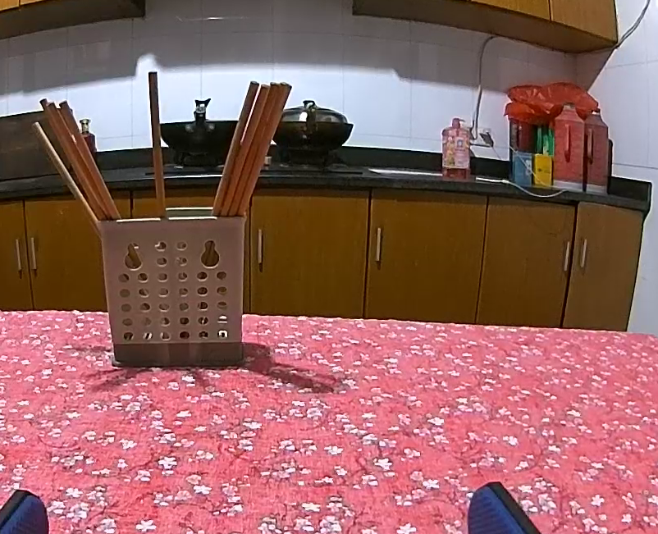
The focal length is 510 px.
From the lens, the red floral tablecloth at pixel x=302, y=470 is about 0.308 m away.
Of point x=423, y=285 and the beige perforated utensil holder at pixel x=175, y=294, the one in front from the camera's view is the beige perforated utensil holder at pixel x=175, y=294.
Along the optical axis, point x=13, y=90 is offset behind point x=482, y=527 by 1.730 m.
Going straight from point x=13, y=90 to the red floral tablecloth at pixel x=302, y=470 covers 2.243 m.
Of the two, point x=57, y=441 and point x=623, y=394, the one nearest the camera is point x=57, y=441.
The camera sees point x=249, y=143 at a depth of 0.397 m.
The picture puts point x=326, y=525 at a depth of 0.256 m.
